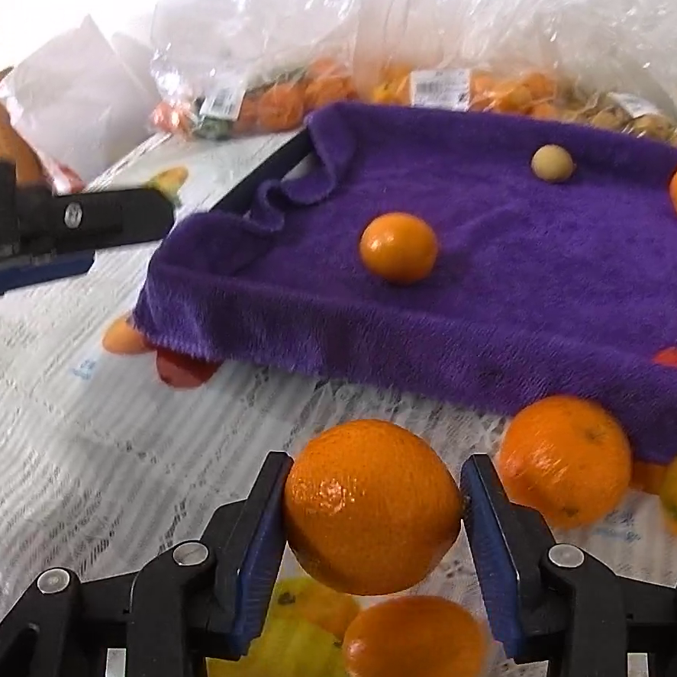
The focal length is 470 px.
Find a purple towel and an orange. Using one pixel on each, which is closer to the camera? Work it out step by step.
Purple towel: at (553, 290), depth ≈ 20.6 cm
Orange: at (371, 500), depth ≈ 9.5 cm
Compare the depths: 9.5 < 20.6
Answer: orange
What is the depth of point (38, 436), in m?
0.178
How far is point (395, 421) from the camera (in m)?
0.173
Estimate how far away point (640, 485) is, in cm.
14.3
